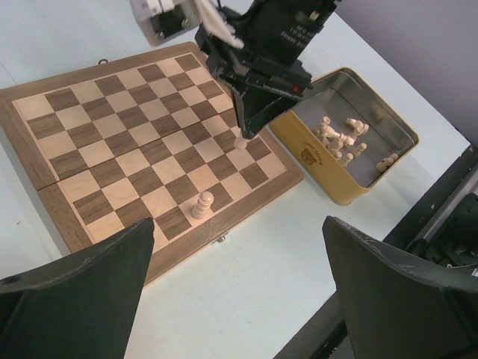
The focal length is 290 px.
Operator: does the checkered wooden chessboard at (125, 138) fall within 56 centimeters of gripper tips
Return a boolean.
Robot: True
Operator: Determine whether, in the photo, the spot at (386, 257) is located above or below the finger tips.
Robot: Below
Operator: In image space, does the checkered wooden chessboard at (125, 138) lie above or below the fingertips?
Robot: Above
